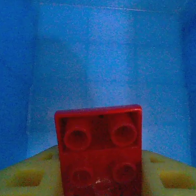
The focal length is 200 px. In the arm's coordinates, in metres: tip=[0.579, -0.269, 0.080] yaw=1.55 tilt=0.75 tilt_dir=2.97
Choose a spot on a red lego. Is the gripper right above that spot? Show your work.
Red lego: pixel (100, 156)
Where the gripper would land: (102, 160)
Gap right in the image ≈ -0.003 m
Gap up in the image ≈ 0.003 m
Image right, in the arm's axes = (cos(yaw), sin(yaw)) = (cos(1.55), sin(1.55)) = (0.021, 1.000)
Image up, in the arm's axes = (-sin(yaw), cos(yaw)) = (-1.000, 0.021)
Move = gap right × image right + gap up × image up = -0.003 × (0.021, 1.000) + 0.003 × (-1.000, 0.021) = (-0.003, -0.003) m
New position = tip + move = (0.579, -0.269) + (-0.003, -0.003) = (0.576, -0.272) m
Length of the move = √((-0.003)² + (-0.003)²) = 0.004 m
Lined up (within 0.02 m)? 0.004 < 0.02, so yes
